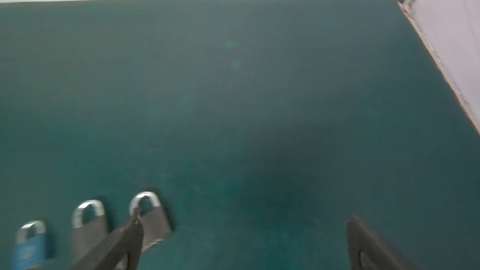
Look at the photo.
How long is the blue padlock at (29, 255) at its longest point in metres? Just the number. 0.046
